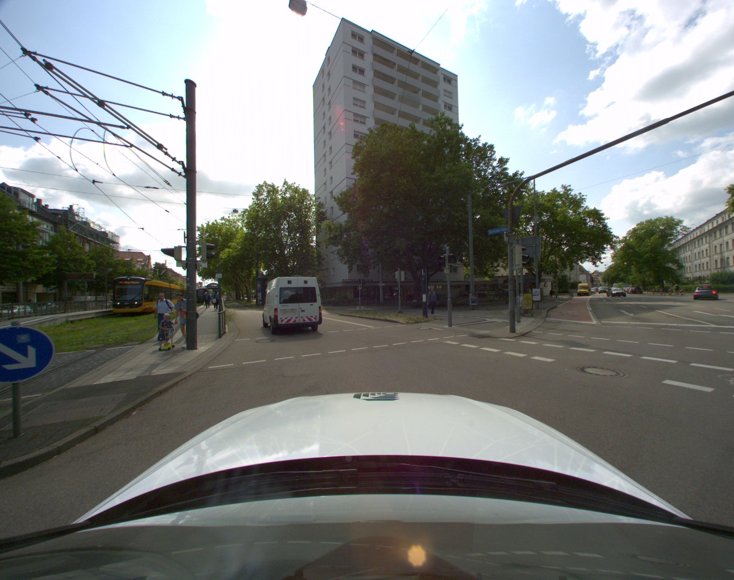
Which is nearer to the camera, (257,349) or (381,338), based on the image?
(257,349)

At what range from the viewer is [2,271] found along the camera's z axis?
90.7ft

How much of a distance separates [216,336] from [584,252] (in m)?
53.7

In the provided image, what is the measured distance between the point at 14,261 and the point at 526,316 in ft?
166

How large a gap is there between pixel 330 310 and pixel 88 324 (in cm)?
1783

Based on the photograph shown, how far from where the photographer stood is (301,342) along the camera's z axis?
920 centimetres

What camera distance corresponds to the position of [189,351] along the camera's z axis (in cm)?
805

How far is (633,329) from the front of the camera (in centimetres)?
1025

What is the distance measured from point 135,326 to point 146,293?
11.6 meters

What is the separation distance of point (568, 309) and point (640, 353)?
17510 millimetres

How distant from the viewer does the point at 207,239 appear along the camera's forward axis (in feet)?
176

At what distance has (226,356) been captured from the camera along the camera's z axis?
7289 mm

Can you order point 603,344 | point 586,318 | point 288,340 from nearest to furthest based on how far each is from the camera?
point 603,344
point 288,340
point 586,318

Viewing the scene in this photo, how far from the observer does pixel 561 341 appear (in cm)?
840

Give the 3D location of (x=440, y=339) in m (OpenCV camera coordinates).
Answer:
(2.33, 1.71, 9.36)

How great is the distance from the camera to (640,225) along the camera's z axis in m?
65.0

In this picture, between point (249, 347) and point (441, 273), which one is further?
point (441, 273)

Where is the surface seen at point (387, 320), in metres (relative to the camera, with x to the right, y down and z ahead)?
(0.87, 1.77, 15.48)

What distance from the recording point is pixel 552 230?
39.5 metres

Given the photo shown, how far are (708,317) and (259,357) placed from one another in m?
20.4

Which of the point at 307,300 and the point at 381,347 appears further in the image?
the point at 307,300

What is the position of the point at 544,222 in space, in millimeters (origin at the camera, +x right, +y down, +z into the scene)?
(25647, -9686, 40918)

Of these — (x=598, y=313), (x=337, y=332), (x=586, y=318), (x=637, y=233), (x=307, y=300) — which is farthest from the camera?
(x=637, y=233)
